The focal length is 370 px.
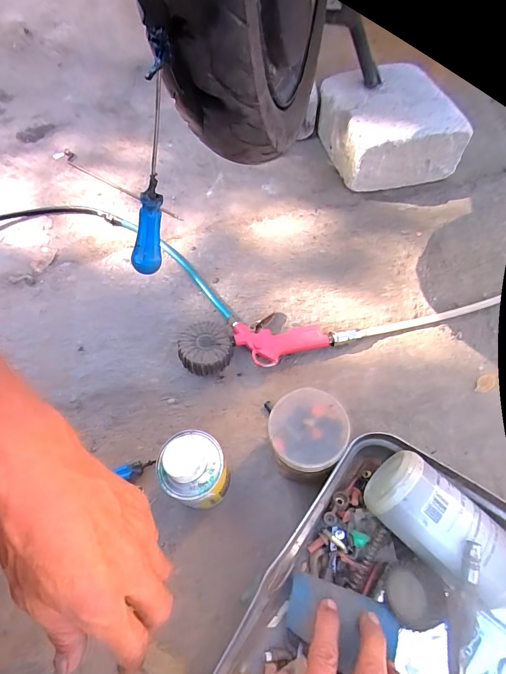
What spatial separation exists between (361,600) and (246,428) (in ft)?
0.690

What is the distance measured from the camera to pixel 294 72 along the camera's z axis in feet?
1.307

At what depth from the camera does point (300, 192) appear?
0.677 meters

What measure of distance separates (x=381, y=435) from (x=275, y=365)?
172mm

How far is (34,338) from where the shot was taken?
52.4 centimetres

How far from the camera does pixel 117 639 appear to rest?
0.222 meters

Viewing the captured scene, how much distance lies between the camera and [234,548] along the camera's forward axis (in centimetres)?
40.0

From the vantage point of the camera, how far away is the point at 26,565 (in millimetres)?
211

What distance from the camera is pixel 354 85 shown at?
69.0 centimetres

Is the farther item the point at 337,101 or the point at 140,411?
the point at 337,101

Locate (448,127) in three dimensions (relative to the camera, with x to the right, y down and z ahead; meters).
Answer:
(0.315, -0.338, 0.594)

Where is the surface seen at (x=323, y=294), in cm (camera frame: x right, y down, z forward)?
(10.7, -6.5, 55.8)

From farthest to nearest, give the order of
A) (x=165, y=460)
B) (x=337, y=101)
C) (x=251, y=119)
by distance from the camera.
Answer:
1. (x=337, y=101)
2. (x=165, y=460)
3. (x=251, y=119)

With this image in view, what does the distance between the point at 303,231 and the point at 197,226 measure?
18.4 cm

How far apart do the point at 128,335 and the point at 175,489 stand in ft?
0.827

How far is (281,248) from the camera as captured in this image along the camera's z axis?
60.6 cm

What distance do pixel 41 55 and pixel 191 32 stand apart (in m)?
1.000

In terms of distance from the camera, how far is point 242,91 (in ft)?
0.866

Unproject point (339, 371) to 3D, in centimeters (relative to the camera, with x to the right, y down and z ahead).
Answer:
(11.9, 4.8, 50.6)

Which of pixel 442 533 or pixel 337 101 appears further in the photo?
pixel 337 101

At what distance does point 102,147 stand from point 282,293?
0.507 metres

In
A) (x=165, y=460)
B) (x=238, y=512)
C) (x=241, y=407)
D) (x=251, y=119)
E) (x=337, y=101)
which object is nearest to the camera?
(x=251, y=119)

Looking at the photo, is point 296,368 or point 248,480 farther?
point 296,368
